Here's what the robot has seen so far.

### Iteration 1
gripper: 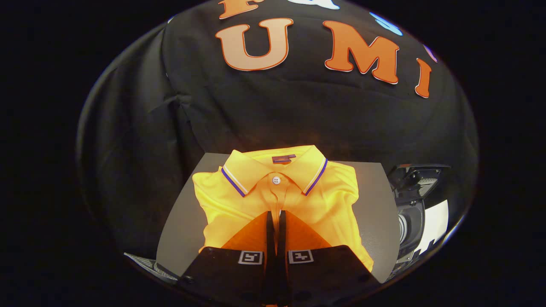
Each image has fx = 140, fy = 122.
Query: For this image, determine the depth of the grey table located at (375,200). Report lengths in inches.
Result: approximately 7.1 in

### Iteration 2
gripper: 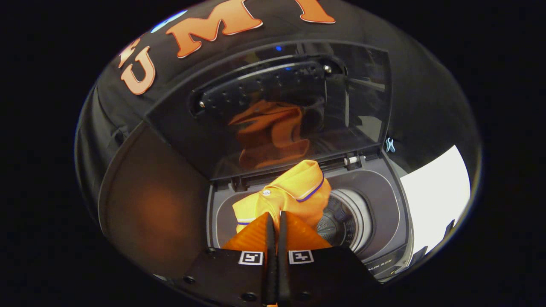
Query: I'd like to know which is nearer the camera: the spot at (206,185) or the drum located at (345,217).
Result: the drum located at (345,217)
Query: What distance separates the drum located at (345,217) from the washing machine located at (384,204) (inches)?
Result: approximately 3.9 in
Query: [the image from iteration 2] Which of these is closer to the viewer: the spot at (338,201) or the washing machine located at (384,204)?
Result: the washing machine located at (384,204)

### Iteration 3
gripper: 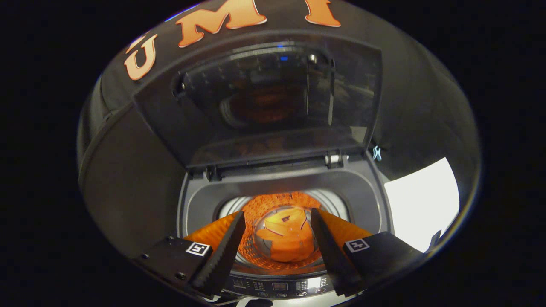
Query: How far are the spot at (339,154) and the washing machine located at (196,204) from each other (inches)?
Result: approximately 12.6 in
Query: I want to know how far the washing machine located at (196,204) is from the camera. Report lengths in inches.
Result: approximately 9.2 in

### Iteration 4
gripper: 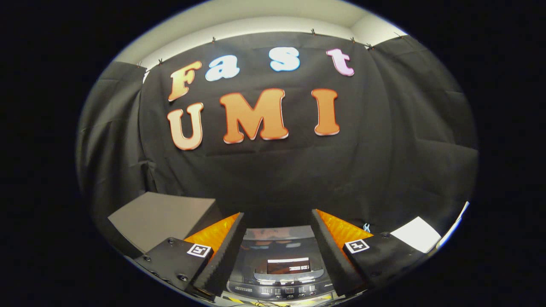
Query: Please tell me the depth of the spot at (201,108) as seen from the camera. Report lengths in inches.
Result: approximately 28.1 in
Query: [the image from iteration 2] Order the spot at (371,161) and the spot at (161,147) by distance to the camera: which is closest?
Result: the spot at (161,147)
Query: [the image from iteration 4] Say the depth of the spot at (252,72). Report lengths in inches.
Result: approximately 27.1 in
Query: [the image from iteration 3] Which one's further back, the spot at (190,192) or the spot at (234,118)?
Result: the spot at (190,192)
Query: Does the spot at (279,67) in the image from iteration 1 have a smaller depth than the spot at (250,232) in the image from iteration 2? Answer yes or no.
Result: no
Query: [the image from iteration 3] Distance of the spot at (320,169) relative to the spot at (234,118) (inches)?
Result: approximately 7.5 in
